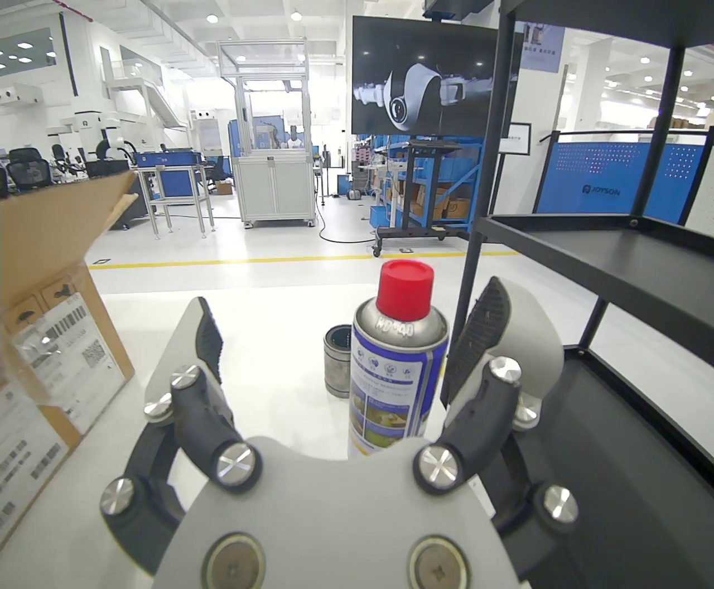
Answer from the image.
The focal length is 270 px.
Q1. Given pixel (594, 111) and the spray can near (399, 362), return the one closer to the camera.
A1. The spray can near (399, 362).

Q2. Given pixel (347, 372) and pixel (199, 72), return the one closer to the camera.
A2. Pixel (347, 372).

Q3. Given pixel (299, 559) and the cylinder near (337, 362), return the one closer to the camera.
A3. Pixel (299, 559).

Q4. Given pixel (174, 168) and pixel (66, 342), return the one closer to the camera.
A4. Pixel (66, 342).

